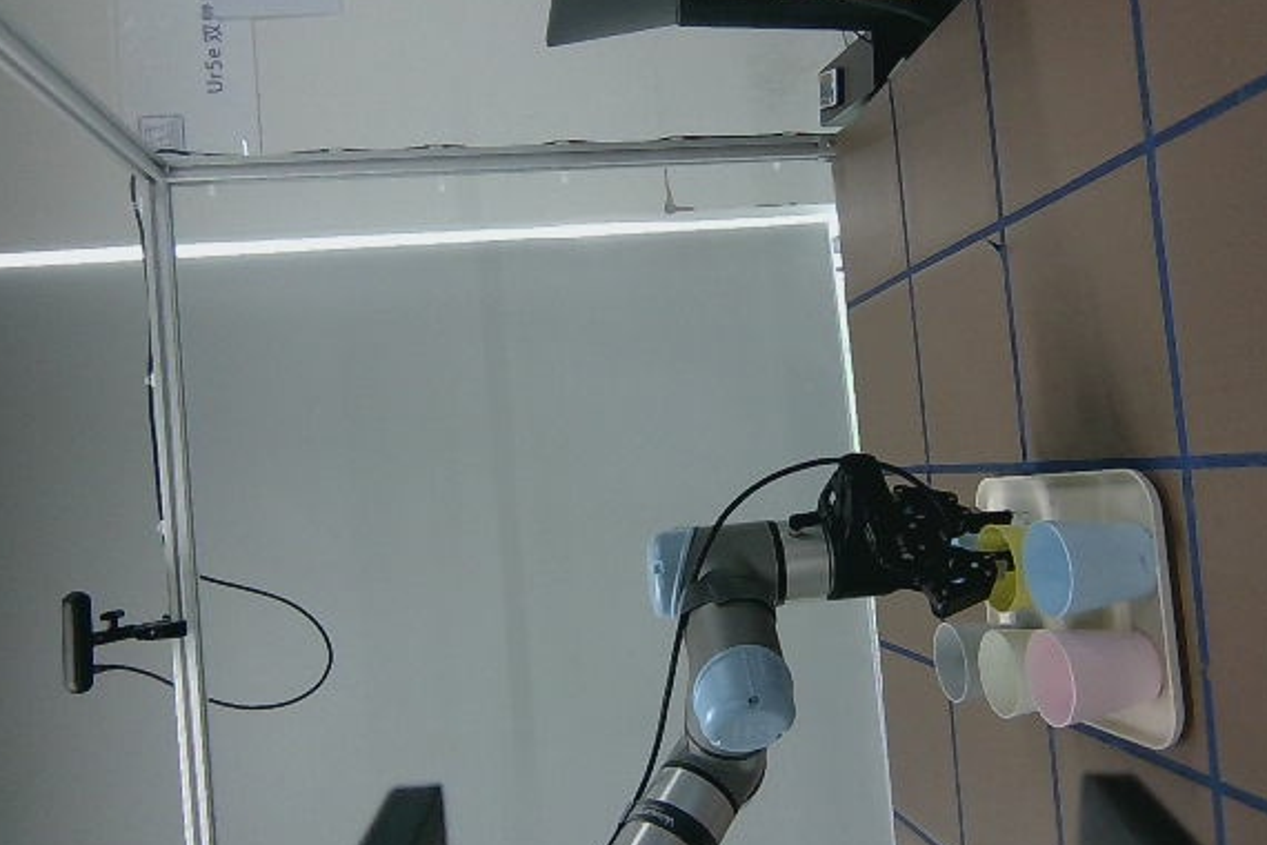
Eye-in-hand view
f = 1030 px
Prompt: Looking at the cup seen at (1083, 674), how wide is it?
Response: ~7 cm.

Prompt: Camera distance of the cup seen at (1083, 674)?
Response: ~79 cm.

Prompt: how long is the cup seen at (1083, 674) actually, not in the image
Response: ~10 cm.

